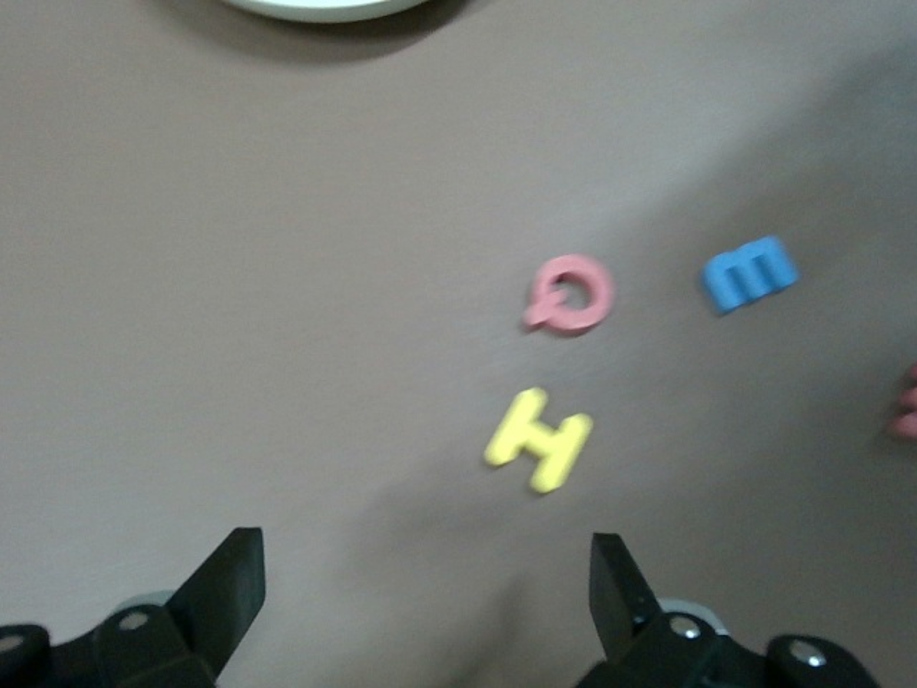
Input: How far to the left or right of where the gripper is pointing is the blue letter, in meters? Reply in plain English.
Output: For the blue letter: 0.132 m to the right.
Input: How far ahead of the fingertips, in the direction they point, is the blue letter, in meters? Reply in plain English.
Output: That'd be 0.080 m.
Input: how far up or down should you move the gripper, in its own frame, to line up on the blue letter, in meters? Reply in plain English.
Output: 0.089 m up in the wrist view.
